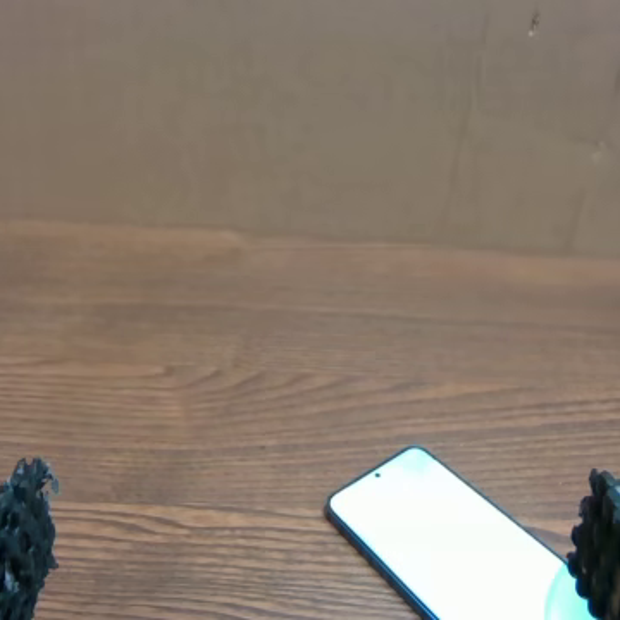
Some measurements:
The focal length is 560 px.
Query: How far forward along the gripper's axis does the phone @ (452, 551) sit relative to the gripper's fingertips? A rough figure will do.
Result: 13 cm
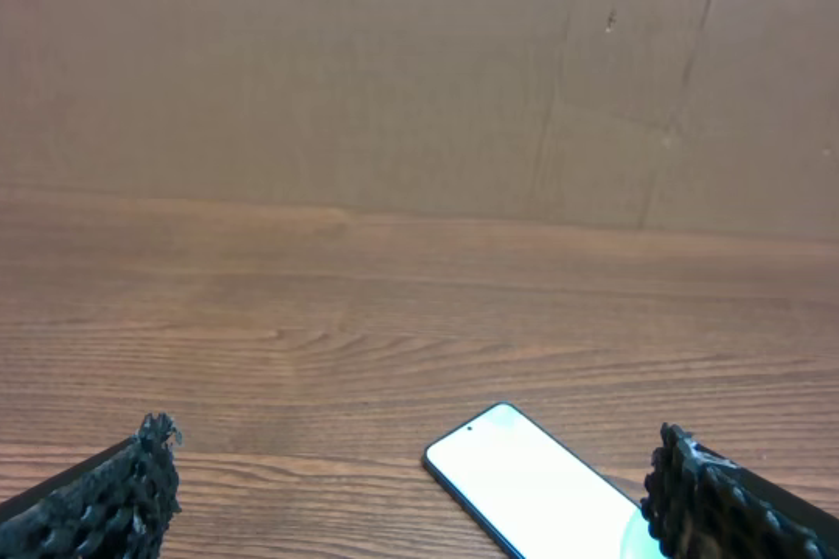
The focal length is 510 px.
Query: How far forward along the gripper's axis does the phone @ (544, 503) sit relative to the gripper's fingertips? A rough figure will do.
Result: 12 cm
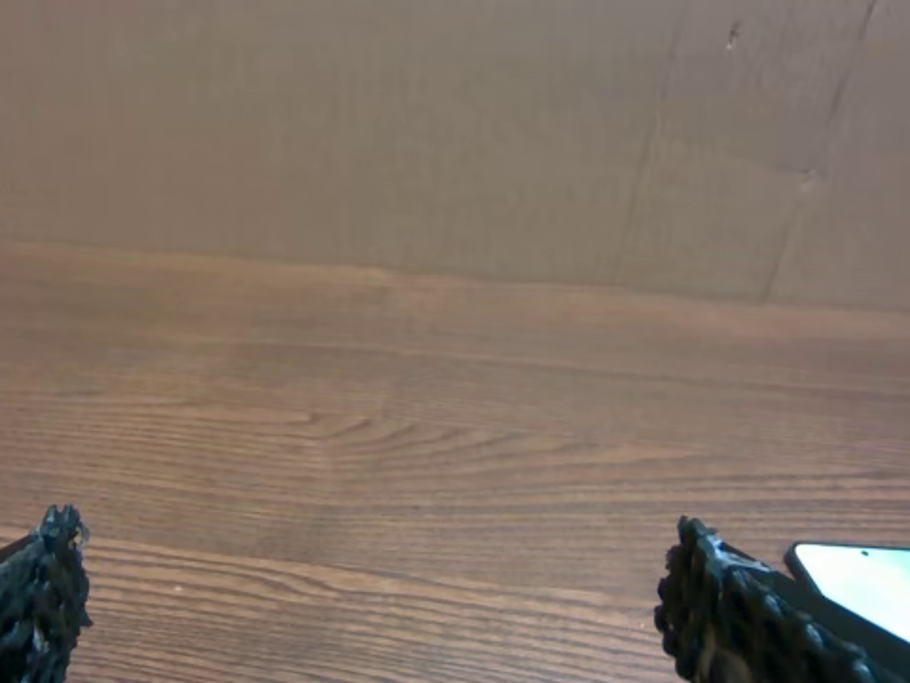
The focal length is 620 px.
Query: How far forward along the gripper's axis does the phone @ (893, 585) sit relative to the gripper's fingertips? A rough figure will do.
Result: 14 cm
